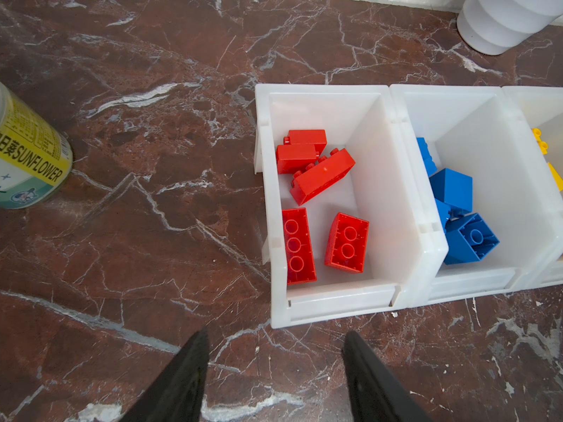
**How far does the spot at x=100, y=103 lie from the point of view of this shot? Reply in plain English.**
In this image, the depth of the spot at x=100, y=103 is roughly 25.3 cm.

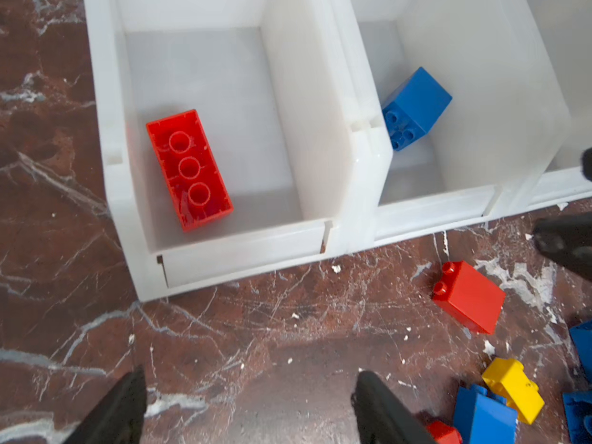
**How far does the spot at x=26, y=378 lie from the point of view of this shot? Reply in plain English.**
In this image, the depth of the spot at x=26, y=378 is roughly 15.9 cm.

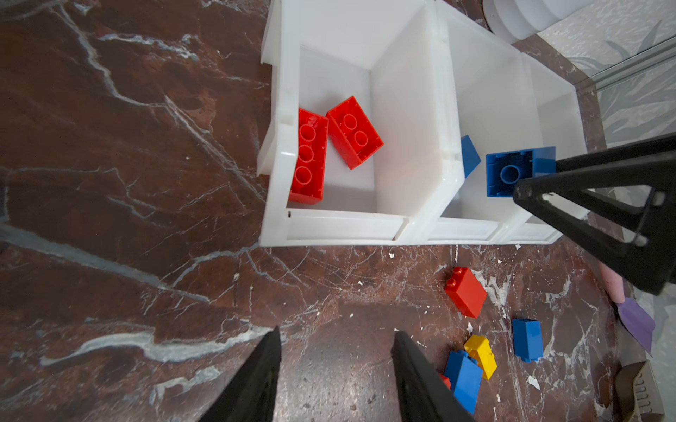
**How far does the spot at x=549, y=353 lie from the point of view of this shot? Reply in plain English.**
In this image, the depth of the spot at x=549, y=353 is roughly 32.0 cm.

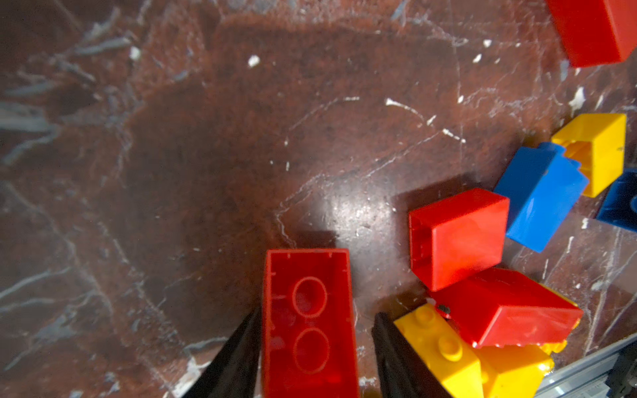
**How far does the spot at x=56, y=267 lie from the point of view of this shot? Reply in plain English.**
In this image, the depth of the spot at x=56, y=267 is roughly 7.0 cm.

